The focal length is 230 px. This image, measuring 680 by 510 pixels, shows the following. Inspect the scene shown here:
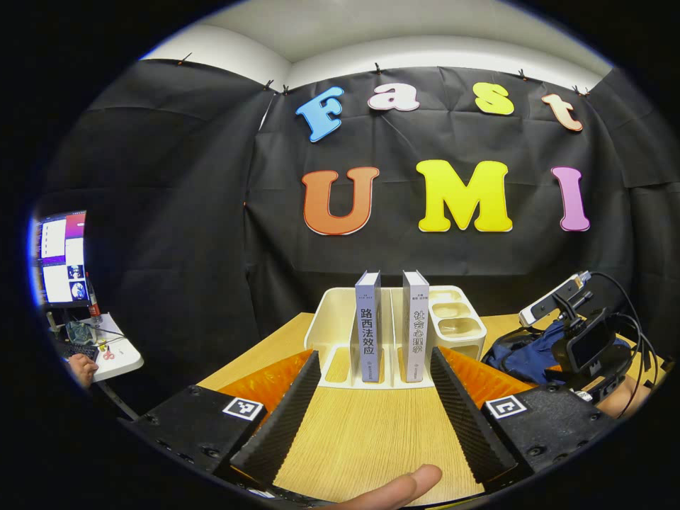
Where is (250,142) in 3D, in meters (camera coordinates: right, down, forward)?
(-0.443, -0.592, 0.869)

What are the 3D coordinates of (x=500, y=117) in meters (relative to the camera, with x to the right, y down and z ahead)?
(0.618, -0.659, 0.566)

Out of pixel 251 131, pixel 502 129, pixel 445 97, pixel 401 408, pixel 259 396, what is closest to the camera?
pixel 259 396

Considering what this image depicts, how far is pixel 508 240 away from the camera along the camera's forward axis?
612mm

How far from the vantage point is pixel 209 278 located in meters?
0.756

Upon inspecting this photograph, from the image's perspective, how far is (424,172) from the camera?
716 millimetres

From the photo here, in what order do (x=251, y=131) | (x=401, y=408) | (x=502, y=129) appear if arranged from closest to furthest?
(x=401, y=408)
(x=502, y=129)
(x=251, y=131)

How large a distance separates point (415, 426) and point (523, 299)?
0.695 meters

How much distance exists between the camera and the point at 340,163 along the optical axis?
2.702ft

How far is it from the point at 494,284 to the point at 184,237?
1.121m

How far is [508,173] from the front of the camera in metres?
0.590

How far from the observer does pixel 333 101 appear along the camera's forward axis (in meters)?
0.828

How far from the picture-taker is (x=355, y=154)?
31.82 inches

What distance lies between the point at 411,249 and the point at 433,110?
26.72 inches

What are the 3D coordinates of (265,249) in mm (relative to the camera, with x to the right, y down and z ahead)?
(-319, -26, 915)

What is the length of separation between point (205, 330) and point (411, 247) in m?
0.857

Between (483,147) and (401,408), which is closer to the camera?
(401,408)

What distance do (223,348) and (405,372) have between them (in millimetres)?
744

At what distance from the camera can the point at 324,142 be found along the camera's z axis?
2.761ft

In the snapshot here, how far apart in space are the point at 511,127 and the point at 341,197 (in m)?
0.786

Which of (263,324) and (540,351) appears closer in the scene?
(540,351)

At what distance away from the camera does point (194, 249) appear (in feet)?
2.311
